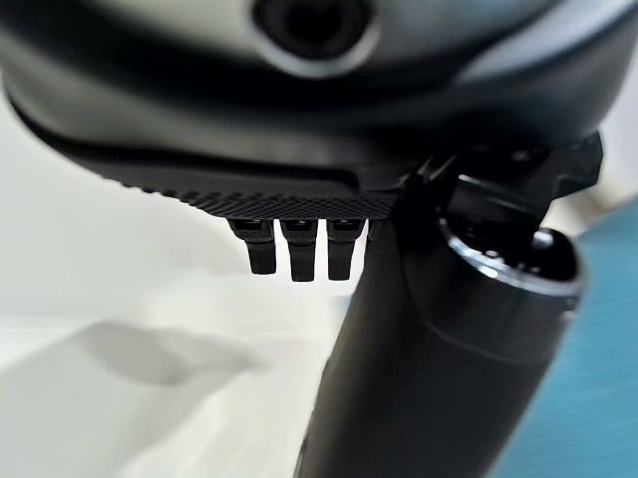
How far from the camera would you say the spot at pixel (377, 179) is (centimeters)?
6.3 cm
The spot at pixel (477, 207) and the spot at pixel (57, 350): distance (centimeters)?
20.4 cm
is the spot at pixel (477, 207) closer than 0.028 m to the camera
no
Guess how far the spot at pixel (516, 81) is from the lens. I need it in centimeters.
4.5 cm
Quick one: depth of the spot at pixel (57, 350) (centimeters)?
15.4 cm
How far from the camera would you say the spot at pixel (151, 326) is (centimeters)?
18.7 cm
